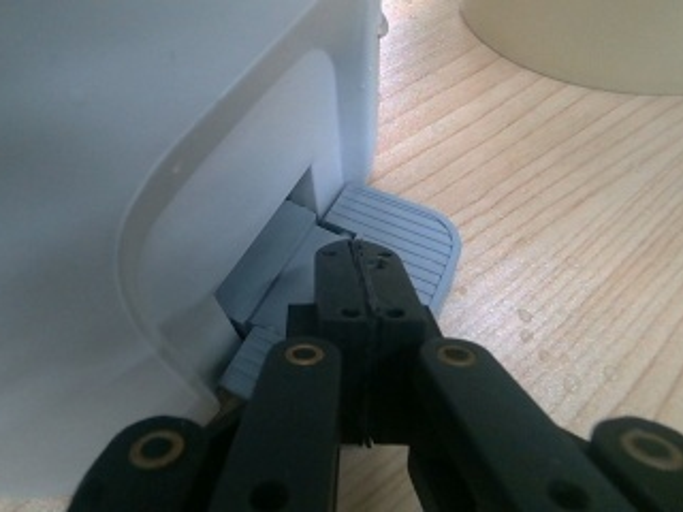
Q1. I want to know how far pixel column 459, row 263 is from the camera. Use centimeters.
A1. 13.4 cm.

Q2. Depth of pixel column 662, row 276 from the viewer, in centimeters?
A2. 12.7 cm.

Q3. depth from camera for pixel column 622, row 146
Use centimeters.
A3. 15.2 cm.

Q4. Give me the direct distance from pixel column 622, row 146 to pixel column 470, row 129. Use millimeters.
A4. 46 mm.

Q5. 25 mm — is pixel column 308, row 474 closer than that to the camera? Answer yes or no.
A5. No.

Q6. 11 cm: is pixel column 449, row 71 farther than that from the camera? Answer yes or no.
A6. Yes.

